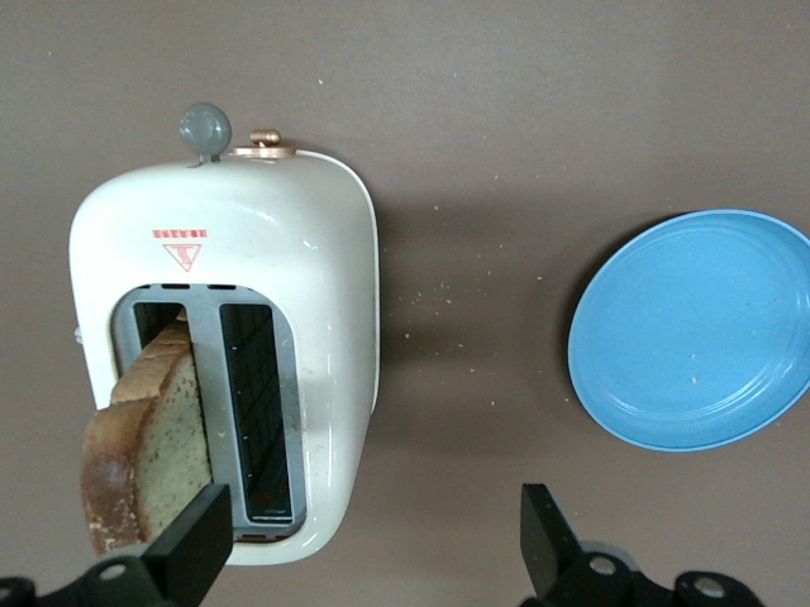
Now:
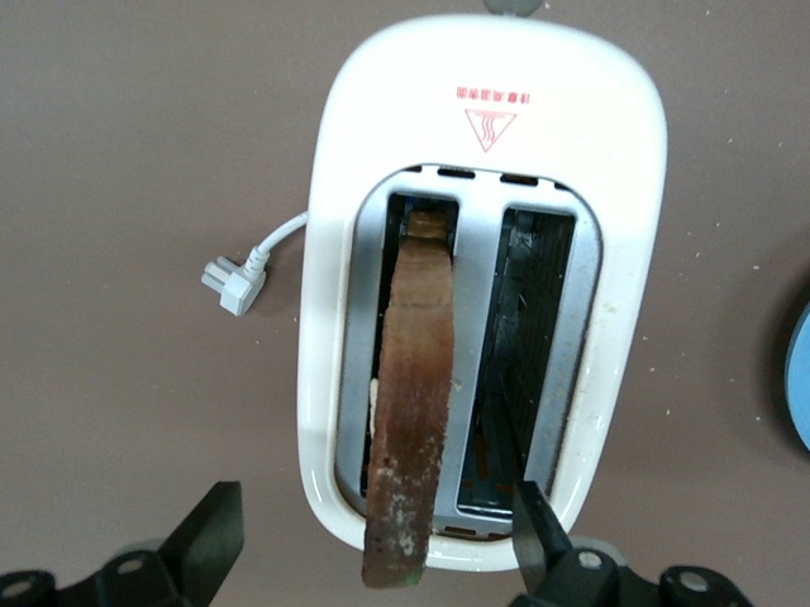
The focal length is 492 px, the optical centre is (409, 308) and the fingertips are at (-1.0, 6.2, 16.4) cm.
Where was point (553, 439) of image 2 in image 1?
[300, 464]
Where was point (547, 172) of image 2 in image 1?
[237, 282]
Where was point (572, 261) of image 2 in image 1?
[277, 338]
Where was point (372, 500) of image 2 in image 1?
[94, 544]
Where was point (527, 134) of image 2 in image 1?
[214, 257]
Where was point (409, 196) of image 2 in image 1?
[151, 302]
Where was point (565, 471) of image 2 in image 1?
[309, 487]
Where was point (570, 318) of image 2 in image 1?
[286, 379]
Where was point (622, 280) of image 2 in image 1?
[310, 350]
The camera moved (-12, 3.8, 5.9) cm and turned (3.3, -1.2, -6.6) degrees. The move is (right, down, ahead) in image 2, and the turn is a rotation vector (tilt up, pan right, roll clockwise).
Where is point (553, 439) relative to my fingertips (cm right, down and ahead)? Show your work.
Match in image 1: (300, 464)
Lens distortion: small
With the camera's turn undone = (300, 464) rotated by (-3.3, 1.2, 6.6) degrees = (290, 482)
Shift in x = 290 − 553 = -263 px
Pixels from centre = 290 − 409 = -119 px
Depth = (focal length × move right − pixels from centre × move ahead) ÷ shift = (492 × (-12) − (-119) × 5.9) ÷ (-263) = (-5904 − (-702.1)) ÷ (-263) = -5201.9 ÷ (-263) = 19.8 cm
Right of the camera = (x − centre x) × depth ÷ focal length = (553 − 409) × 19.8 ÷ 492 = 5.8 cm
Down from the camera = (y − centre y) × depth ÷ focal length = (439 − 308) × 19.8 ÷ 492 = 5.3 cm
Offset = (right, down, depth) − fingertips = (5.8, 5.3, 19.8) − (-1.0, 6.2, 16.4) = (6.8, -0.9, 3.4) cm
If I closed now, would that point be between the fingertips? no
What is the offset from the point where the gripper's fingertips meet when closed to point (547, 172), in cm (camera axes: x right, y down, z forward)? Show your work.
Match in image 1: (237, 282)
Lens distortion: small
With the camera's turn undone = (237, 282) rotated by (-3.3, 1.2, 6.6) degrees = (251, 292)
Shift in x = 251 − 547 = -296 px
Pixels from centre = 251 − 409 = -158 px
Depth = (focal length × move right − pixels from centre × move ahead) ÷ shift = (492 × (-12) − (-158) × 5.9) ÷ (-296) = (-5904 − (-932.2)) ÷ (-296) = -4971.8 ÷ (-296) = 16.8 cm
Right of the camera = (x − centre x) × depth ÷ focal length = (547 − 409) × 16.8 ÷ 492 = 4.7 cm
Down from the camera = (y − centre y) × depth ÷ focal length = (172 − 308) × 16.8 ÷ 492 = -4.6 cm
Offset = (right, down, depth) − fingertips = (4.7, -4.6, 16.8) − (-1.0, 6.2, 16.4) = (5.7, -10.8, 0.4) cm
If I closed now, would that point be between the fingertips? no
